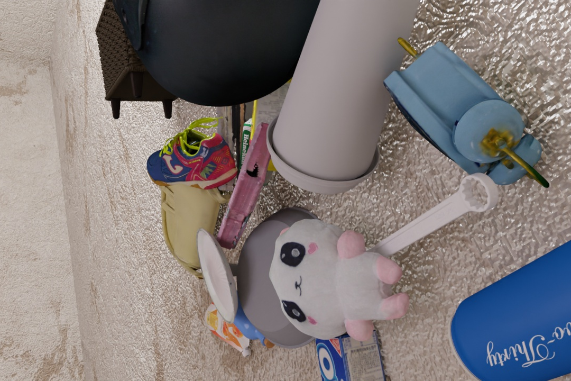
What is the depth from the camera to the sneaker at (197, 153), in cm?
81.6
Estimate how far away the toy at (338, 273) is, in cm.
54.3
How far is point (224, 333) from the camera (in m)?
0.87
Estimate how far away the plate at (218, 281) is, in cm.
76.8
